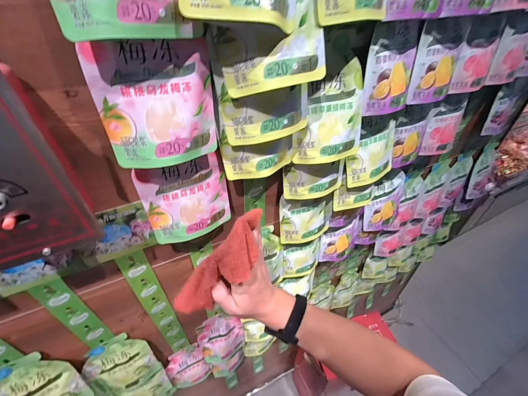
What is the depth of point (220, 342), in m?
0.699
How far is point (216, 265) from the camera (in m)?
0.326
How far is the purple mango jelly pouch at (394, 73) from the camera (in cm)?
42.6
